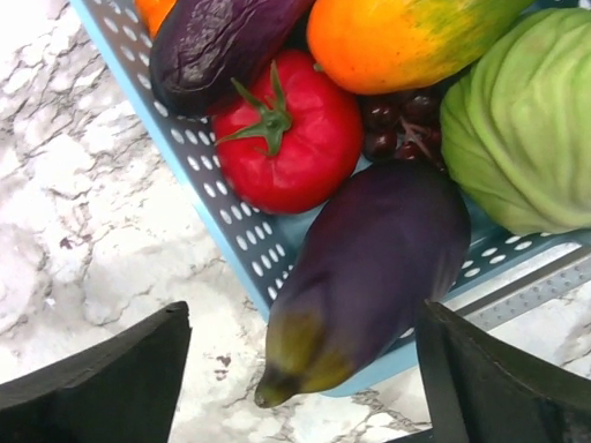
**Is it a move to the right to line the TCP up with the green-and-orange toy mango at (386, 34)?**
yes

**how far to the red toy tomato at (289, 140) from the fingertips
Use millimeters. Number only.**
98

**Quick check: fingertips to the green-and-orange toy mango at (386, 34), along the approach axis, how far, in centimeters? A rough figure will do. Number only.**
9

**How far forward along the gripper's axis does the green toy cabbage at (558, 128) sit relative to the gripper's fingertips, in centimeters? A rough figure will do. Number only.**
6

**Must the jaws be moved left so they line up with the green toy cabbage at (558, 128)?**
no

